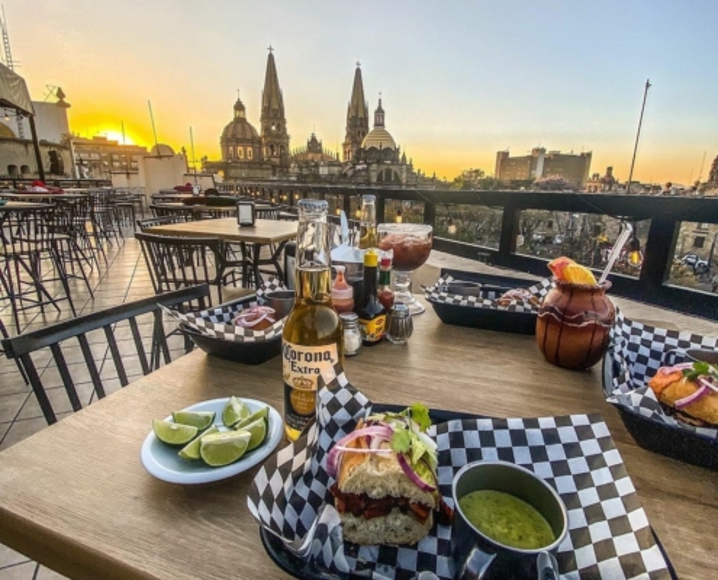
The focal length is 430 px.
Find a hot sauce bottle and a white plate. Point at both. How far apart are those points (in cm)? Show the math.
Hot sauce bottle: at (370, 303), depth: about 67.0 cm
White plate: at (199, 470), depth: about 41.0 cm
Offset across the image: about 22.6 cm
Depth offset = 67.0 - 41.0 = 26.0 cm
Straight-line distance = sqrt(offset across the image^2 + depth offset^2) = sqrt(22.6^2 + 26.0^2) = 34.4 cm
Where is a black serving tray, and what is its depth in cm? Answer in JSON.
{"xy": [483, 312], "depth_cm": 74.3}
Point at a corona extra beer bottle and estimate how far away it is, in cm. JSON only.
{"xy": [311, 322], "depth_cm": 45.7}
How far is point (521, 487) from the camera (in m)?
0.339
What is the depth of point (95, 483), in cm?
40.7
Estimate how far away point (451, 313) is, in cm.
76.3
